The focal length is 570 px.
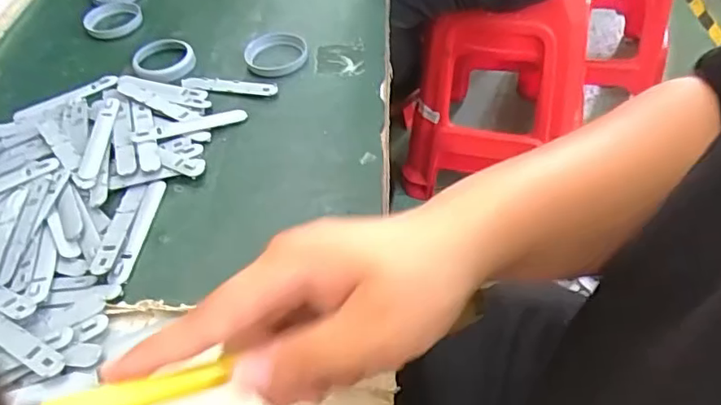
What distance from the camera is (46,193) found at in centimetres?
43.0

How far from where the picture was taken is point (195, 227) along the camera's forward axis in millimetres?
415

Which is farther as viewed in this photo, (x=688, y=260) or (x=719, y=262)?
(x=688, y=260)

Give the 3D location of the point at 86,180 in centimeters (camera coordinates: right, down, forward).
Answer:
(-21.1, -1.7, 43.9)

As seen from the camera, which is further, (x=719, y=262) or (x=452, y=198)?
(x=452, y=198)

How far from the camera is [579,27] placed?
1116mm

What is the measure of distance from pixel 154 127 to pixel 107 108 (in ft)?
0.19

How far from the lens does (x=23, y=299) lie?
360mm

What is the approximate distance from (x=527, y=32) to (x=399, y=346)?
3.109 feet

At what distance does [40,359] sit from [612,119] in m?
0.38

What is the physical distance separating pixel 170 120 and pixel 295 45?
0.15 m

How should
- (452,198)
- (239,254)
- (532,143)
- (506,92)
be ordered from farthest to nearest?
1. (506,92)
2. (532,143)
3. (239,254)
4. (452,198)

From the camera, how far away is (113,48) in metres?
0.60

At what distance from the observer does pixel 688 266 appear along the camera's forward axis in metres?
0.24

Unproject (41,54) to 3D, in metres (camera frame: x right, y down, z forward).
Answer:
(-0.338, -0.158, 0.604)

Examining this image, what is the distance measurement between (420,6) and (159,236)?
70.6 centimetres

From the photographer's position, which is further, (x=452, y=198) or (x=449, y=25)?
(x=449, y=25)

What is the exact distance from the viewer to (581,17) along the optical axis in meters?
1.08

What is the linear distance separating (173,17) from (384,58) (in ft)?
0.82

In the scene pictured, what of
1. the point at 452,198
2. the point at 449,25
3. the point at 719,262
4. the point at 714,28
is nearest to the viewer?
the point at 719,262

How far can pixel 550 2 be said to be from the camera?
1001 millimetres

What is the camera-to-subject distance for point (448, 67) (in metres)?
1.21

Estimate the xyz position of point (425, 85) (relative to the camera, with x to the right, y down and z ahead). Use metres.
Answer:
(0.144, -0.261, 1.271)
